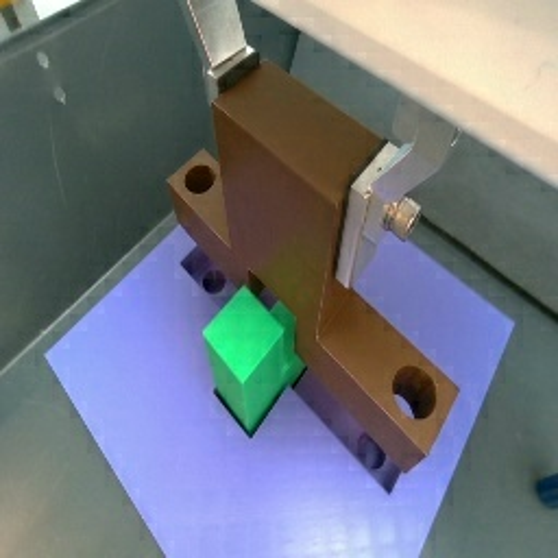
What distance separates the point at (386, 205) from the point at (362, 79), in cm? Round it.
30 cm.
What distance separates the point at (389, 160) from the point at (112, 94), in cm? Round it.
25 cm.
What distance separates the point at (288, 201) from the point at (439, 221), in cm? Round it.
27 cm.
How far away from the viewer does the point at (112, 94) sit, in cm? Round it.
28 cm.
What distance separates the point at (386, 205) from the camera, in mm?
107 mm.
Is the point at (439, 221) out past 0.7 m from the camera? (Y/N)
N.
